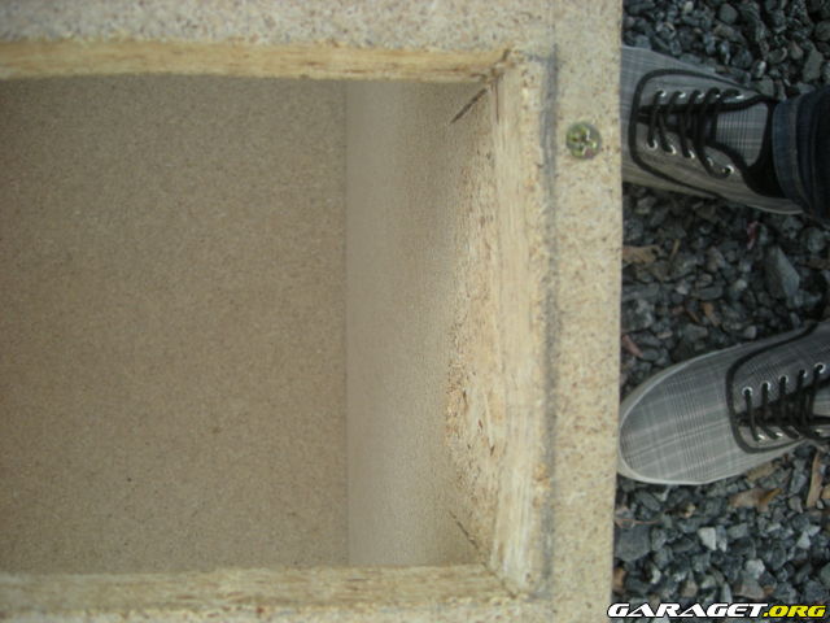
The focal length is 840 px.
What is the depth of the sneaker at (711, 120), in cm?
70.3
